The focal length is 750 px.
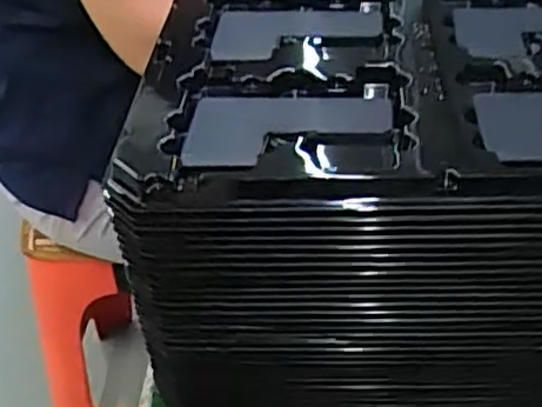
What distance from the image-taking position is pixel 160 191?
321 millimetres

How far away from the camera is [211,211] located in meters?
0.32

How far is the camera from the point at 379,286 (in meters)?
0.35

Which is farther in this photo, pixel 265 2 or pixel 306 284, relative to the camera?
pixel 265 2

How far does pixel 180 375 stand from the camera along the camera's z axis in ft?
1.29

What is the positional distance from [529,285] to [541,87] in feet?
0.33

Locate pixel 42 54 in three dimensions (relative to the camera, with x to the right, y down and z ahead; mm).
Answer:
(-247, -161, 861)

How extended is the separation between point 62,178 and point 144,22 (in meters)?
0.27

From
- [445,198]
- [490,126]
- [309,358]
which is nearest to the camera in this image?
[445,198]

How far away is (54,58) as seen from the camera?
84.4cm

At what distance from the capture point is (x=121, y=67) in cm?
76.3

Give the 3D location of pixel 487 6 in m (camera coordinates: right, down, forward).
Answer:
(0.131, -0.120, 0.453)

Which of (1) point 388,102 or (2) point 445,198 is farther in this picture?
(1) point 388,102

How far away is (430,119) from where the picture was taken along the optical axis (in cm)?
34.6

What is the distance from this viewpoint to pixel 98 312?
4.822 feet

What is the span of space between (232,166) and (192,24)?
14.0cm

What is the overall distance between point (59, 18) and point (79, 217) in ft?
0.74

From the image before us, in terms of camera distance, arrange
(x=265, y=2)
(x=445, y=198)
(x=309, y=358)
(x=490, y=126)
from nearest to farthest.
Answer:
(x=445, y=198), (x=490, y=126), (x=309, y=358), (x=265, y=2)

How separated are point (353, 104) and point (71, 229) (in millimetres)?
616

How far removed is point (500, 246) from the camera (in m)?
0.33

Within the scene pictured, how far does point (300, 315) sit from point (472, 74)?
0.15 metres

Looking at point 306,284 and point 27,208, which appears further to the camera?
point 27,208

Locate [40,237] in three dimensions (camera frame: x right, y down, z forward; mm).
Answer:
(-298, 45, 1006)
